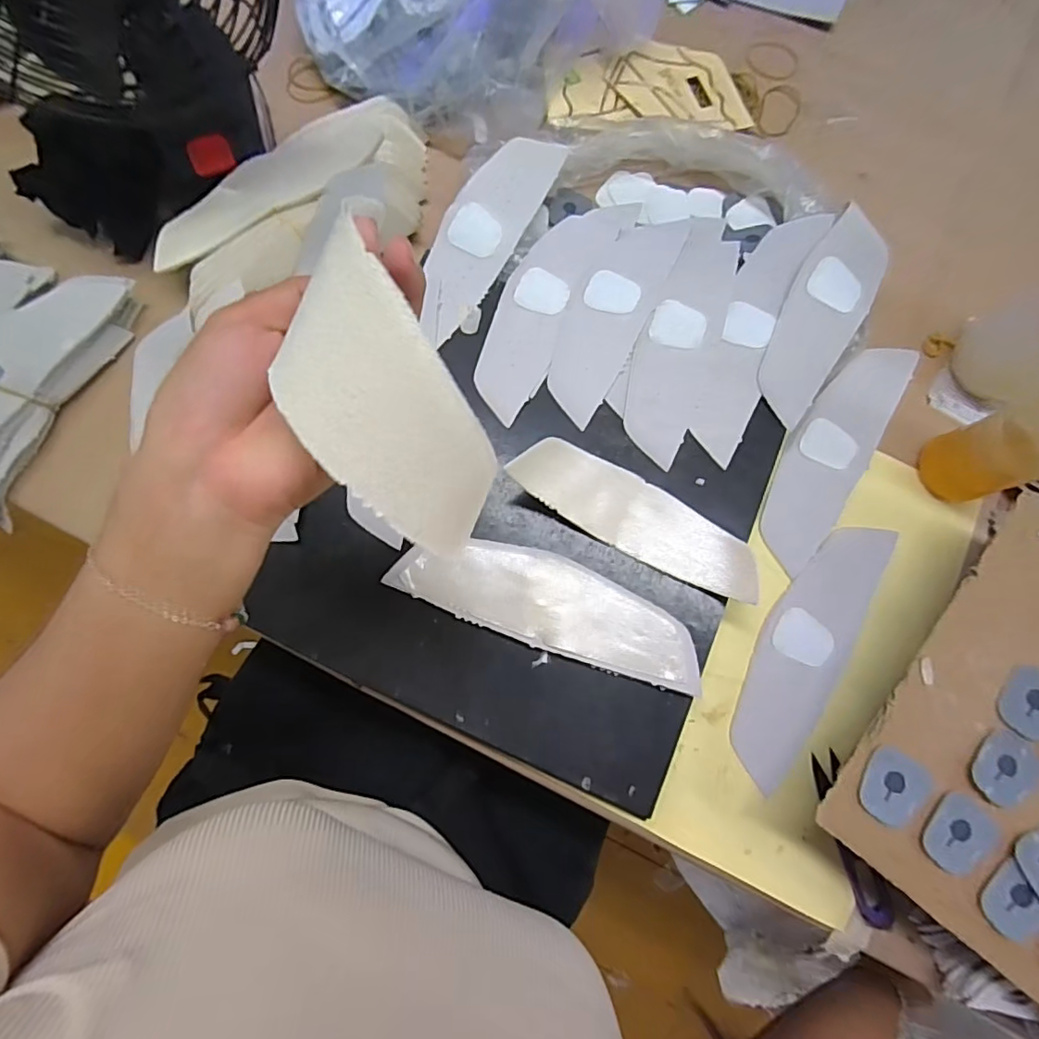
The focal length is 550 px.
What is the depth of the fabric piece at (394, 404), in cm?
17.6
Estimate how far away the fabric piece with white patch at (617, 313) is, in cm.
41.0
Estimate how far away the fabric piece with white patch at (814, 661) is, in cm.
37.9
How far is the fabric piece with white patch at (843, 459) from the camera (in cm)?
40.9
